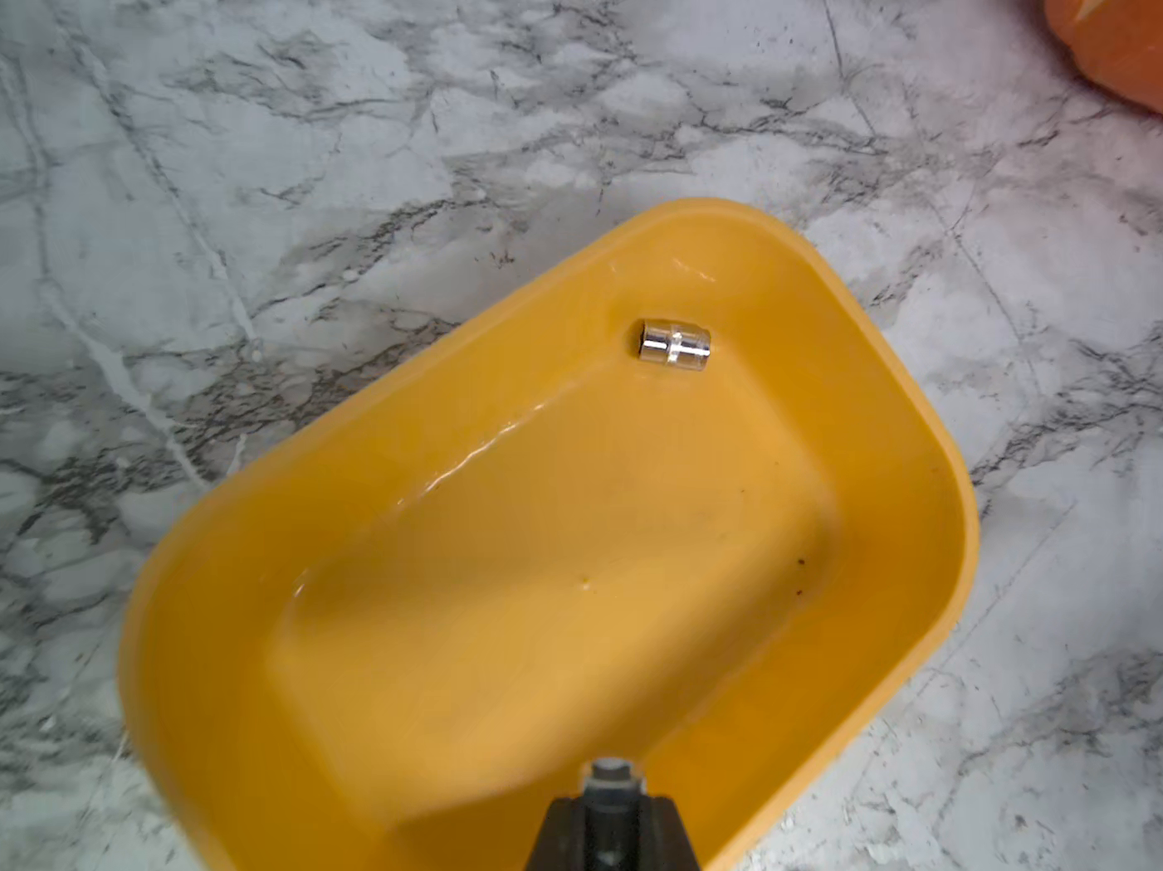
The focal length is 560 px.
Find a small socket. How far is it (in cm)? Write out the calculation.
Location: (675, 343)
Endpoints: (640, 337), (710, 351)
Span in pixels = √((710 - 640)² + (351 - 337)²) = 71 px
Physical span ≈ 2.9 cm
Depth = focal length · physical span / span in pixels = 560 · 2.9 / 71 = 22.9 cm
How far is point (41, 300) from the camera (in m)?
0.199
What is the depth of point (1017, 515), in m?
0.259
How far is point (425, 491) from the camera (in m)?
0.210
